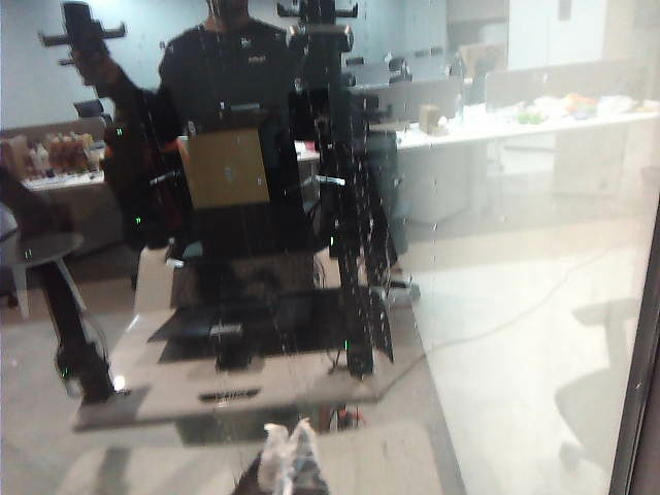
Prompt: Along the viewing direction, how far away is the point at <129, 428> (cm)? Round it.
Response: 104 cm.

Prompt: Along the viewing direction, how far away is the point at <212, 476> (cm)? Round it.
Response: 91 cm.

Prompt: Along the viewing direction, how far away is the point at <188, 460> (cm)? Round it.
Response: 95 cm.

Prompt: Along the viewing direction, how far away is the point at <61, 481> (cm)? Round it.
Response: 93 cm.

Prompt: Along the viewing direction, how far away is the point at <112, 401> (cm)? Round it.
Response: 110 cm.

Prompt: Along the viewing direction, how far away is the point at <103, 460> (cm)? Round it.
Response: 97 cm.

